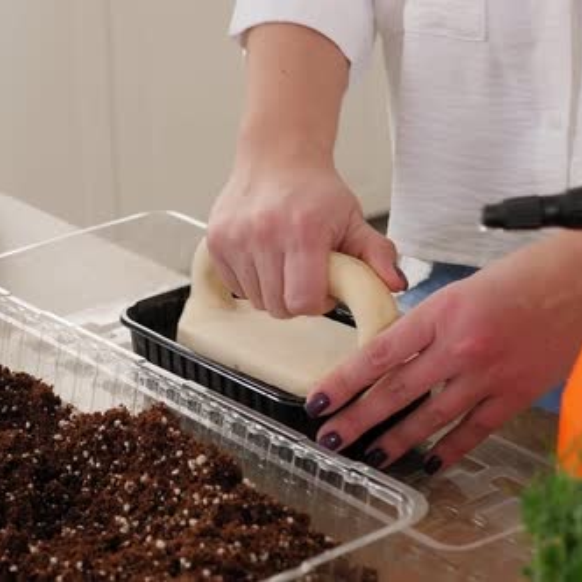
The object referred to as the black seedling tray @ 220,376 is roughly 0.18 m long.
